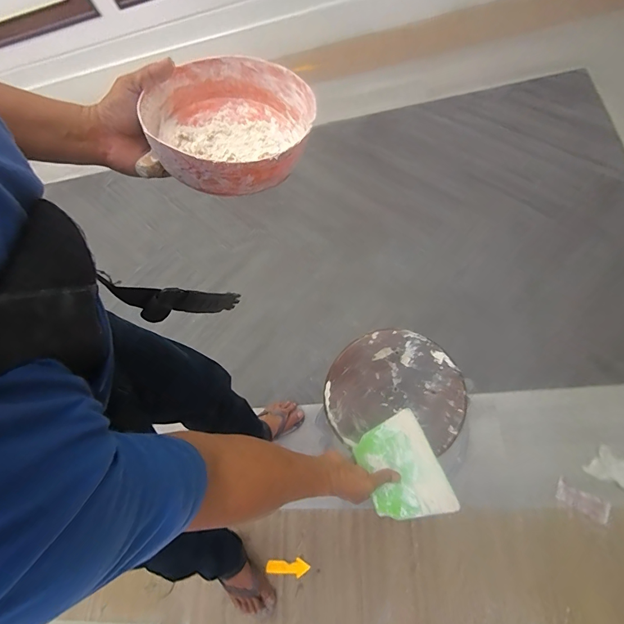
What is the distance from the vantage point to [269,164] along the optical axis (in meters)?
0.405

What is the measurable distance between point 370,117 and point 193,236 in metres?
0.941

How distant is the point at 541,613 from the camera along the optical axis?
0.865 meters

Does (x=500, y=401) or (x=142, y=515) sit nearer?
(x=142, y=515)

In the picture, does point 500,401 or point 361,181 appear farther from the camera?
point 361,181

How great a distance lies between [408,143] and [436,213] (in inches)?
14.32

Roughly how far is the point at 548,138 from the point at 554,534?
1.313 metres

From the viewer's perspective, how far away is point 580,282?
45.74 inches

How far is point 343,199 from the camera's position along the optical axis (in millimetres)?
1507

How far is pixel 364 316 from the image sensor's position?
127.2 cm

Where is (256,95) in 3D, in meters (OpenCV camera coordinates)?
(-0.080, -0.309, 0.526)

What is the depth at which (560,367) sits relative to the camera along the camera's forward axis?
1.068 m

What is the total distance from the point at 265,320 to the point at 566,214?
110.1 cm

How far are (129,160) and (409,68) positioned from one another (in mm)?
1699

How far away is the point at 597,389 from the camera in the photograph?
1.022 meters

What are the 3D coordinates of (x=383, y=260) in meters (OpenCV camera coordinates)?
(0.265, -0.192, 1.357)

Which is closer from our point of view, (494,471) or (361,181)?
(494,471)

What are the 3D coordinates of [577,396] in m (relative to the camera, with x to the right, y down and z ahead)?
(0.743, 0.235, 1.027)

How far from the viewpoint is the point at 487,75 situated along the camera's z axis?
61.98 inches

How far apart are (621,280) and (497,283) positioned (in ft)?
1.151

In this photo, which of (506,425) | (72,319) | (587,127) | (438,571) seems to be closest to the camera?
(72,319)

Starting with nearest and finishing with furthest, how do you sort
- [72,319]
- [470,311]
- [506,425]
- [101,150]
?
[72,319], [101,150], [506,425], [470,311]

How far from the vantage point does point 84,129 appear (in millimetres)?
430
